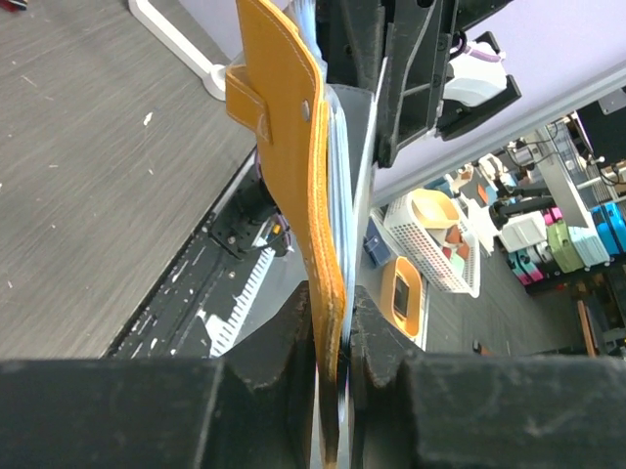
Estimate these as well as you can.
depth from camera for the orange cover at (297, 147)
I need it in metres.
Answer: 0.130 metres
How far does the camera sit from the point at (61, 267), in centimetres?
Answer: 47.0 centimetres
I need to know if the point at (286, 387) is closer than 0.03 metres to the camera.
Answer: No
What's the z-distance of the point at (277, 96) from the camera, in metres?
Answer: 0.138 metres
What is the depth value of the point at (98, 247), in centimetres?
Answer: 50.7 centimetres
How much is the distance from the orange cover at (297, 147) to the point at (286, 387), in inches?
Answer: 3.1 inches
